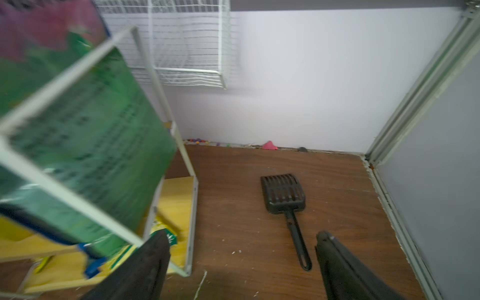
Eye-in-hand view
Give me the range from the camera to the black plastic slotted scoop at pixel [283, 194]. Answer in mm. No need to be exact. It's about 413 mm away.
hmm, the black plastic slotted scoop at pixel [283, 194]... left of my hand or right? Looks like right.
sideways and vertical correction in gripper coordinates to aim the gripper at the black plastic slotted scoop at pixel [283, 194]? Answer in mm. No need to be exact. Go 100 mm to the right and 195 mm down.
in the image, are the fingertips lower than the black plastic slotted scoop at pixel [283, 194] Yes.
